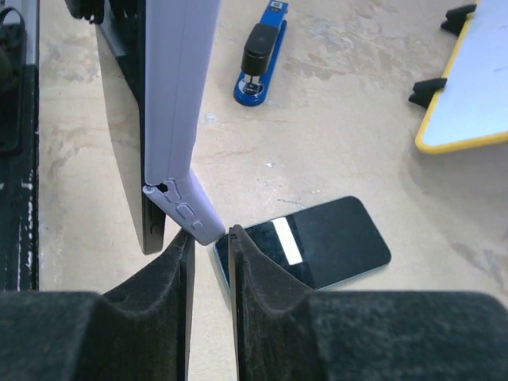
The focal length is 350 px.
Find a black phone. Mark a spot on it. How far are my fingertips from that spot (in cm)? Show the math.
Where the fingertips would meet: at (212, 231), depth ≈ 15.0 cm
Black phone: at (322, 241), depth ≈ 29.9 cm
Ahead = object depth - fingertip depth = 29.9 - 15.0 = 14.9 cm
Right of the fingertips ≈ 9.4 cm
Down from the fingertips ≈ 2.4 cm
Straight-line distance = sqrt(ahead^2 + right^2 + down^2) = sqrt(14.9^2 + 9.4^2 + 2.4^2) = 17.8 cm
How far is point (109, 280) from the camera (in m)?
0.288
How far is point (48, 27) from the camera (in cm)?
44.0
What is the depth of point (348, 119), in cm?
37.6
